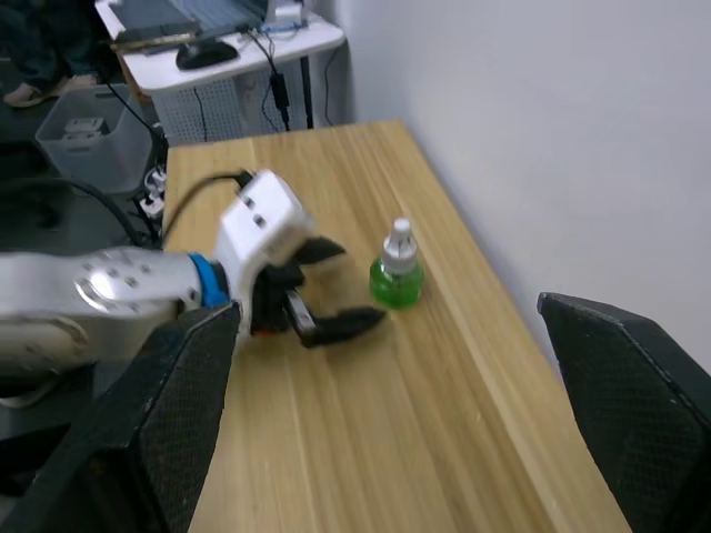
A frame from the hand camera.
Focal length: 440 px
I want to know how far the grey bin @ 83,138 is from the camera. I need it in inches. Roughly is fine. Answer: 48 in
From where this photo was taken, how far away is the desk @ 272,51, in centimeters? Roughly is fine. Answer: 78 cm
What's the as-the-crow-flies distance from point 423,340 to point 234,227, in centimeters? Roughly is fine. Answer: 18 cm
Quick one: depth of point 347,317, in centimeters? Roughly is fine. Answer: 34 cm
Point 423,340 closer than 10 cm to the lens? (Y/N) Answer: N
